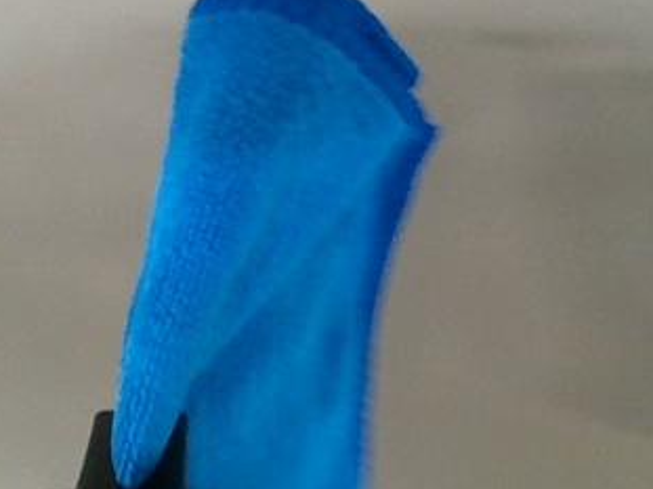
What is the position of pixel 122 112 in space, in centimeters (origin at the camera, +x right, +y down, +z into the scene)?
(-10.8, -7.0, 41.8)

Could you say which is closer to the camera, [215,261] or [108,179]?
[215,261]

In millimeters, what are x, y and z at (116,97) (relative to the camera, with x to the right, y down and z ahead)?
(-111, -78, 416)

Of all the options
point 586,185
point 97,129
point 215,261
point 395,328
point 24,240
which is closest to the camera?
point 215,261

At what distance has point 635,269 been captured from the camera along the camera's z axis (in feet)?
1.129

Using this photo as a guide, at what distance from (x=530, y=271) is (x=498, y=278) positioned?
0.044 ft

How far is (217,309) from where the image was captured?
0.146m

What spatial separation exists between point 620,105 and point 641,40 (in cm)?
2.5

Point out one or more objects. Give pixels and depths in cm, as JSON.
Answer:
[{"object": "towel", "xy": [278, 242], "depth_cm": 15.1}]

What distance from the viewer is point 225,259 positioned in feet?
0.470

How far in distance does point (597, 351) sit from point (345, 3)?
25.1 centimetres

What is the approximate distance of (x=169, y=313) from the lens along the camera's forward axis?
0.142 meters

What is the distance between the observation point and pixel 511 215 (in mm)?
355

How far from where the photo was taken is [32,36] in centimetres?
42.7

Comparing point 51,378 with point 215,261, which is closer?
point 215,261

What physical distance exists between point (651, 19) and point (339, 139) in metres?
0.209

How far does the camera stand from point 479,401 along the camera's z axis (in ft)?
1.265

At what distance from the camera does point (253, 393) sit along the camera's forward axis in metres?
0.158
